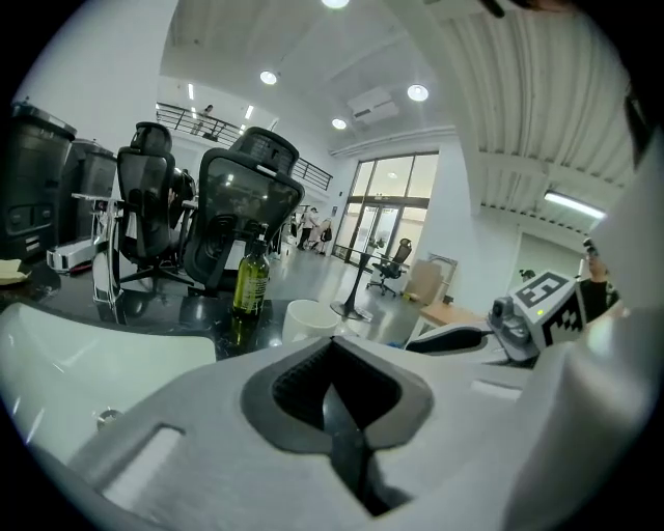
Where in the image do you see the mug, and how far from the camera (in feet)? It may not be in the frame, in which case answer "n/a".
Answer: column 307, row 318, 0.8 feet
Depth of the spot at column 298, row 144 from the viewer?
Answer: 16.5 feet.
